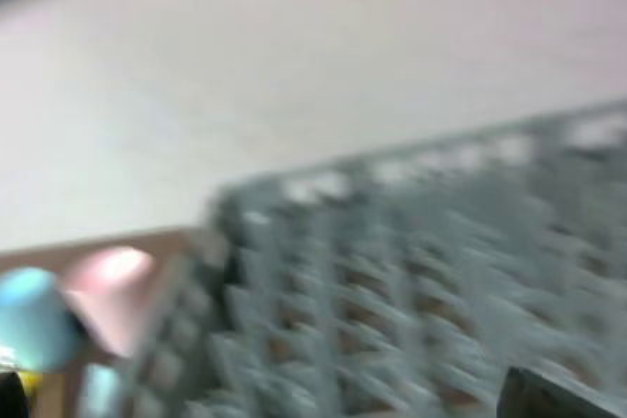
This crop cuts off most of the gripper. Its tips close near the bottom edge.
sideways offset of the pinkish cup at (114, 323) from fingertips:
left by 137 mm
the pinkish cup at (114, 323) forward separation from the gripper tips along the gripper's axis:
271 mm
